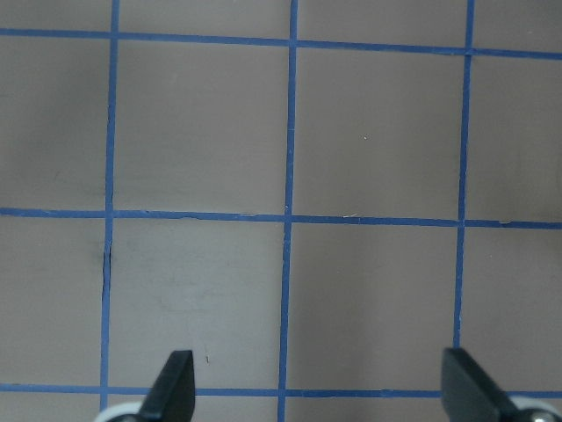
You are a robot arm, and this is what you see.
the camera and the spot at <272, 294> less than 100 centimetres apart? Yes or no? yes
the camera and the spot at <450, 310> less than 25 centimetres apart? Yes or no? no
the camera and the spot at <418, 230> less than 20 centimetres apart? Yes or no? no
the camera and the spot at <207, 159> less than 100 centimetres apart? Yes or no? yes
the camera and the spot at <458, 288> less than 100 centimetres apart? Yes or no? yes
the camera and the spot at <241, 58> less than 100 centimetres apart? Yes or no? yes
